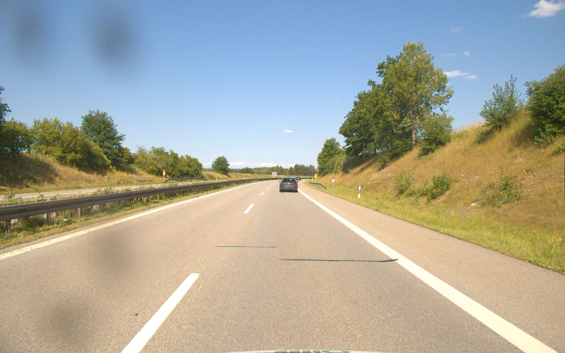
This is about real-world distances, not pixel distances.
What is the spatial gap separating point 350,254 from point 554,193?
11.5m

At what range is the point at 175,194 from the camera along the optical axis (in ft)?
98.3

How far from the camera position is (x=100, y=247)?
9.57 metres

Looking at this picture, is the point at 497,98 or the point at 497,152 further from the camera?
the point at 497,98

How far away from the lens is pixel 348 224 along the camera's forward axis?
15.2m

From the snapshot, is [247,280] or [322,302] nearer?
[322,302]

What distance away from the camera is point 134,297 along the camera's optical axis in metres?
5.79

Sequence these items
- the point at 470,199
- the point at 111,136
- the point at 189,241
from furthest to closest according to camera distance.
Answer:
the point at 111,136 → the point at 470,199 → the point at 189,241

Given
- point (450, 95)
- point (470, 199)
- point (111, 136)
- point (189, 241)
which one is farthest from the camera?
point (111, 136)

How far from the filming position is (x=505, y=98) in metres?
31.2

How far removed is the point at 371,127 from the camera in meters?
61.6

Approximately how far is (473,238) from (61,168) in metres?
51.0

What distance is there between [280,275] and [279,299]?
1468mm

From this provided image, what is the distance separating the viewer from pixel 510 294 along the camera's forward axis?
633 cm

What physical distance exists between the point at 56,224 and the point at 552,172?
18.3 metres

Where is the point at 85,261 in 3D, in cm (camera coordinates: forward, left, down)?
(804, 342, 142)

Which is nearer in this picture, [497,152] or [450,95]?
[497,152]

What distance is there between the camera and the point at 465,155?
3231 centimetres

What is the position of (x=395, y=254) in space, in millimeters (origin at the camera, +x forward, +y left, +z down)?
(9433, -2149, 1537)

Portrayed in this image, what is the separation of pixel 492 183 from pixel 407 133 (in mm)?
32104

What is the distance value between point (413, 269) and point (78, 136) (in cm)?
6027

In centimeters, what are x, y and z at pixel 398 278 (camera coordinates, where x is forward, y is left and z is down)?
(727, -170, 153)

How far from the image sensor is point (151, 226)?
43.4 feet
